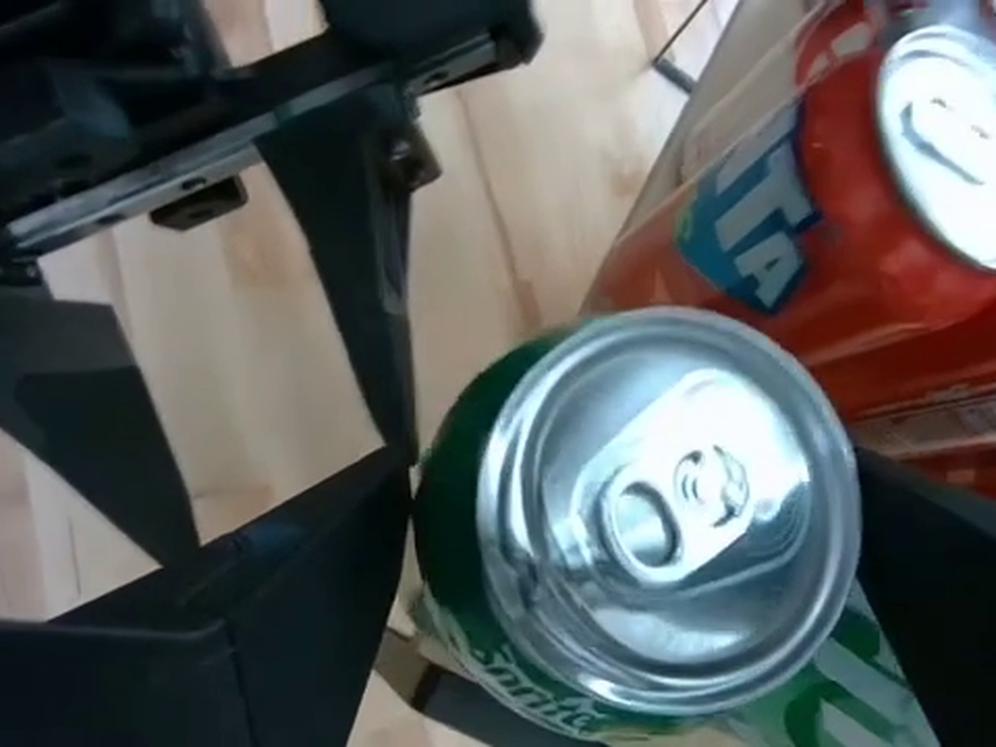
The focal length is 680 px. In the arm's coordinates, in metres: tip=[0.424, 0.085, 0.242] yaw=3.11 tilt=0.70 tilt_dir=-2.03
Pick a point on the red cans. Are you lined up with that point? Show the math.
Red cans: pixel (934, 250)
Going straight down, the gripper lands at: (643, 482)
Offset right in the image ≈ 0.059 m
Offset up in the image ≈ 0.046 m
Image right, in the arm's axes = (cos(yaw), sin(yaw)) = (cos(3.11), sin(3.11)) = (-1.000, 0.032)
Image up, in the arm's axes = (-sin(yaw), cos(yaw)) = (-0.032, -1.000)
Move = offset right × image right + offset up × image up = 0.059 × (-1.000, 0.032) + 0.046 × (-0.032, -1.000) = (-0.060, -0.044) m
Goal = tip + move = (0.424, 0.085) + (-0.060, -0.044) = (0.364, 0.041) m
Distance to move = √((-0.060)² + (-0.044)²) = 0.074 m
Lined up (within 0.02 m)? 0.074 ≥ 0.02, so no
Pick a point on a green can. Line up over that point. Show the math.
Green can: pixel (631, 532)
Going straight down, the gripper lands at: (643, 482)
Offset right in the image ≈ -0.011 m
Offset up in the image ≈ -0.008 m
Image right, in the arm's axes = (cos(yaw), sin(yaw)) = (cos(3.11), sin(3.11)) = (-1.000, 0.032)
Image up, in the arm's axes = (-sin(yaw), cos(yaw)) = (-0.032, -1.000)
Move = offset right × image right + offset up × image up = -0.011 × (-1.000, 0.032) + (-0.008) × (-0.032, -1.000) = (0.011, 0.008) m
Goal = tip + move = (0.424, 0.085) + (0.011, 0.008) = (0.435, 0.093) m
Distance to move = √(0.011² + 0.008²) = 0.014 m
Lined up before moving (within 0.02 m)? 0.014 < 0.02, so yes
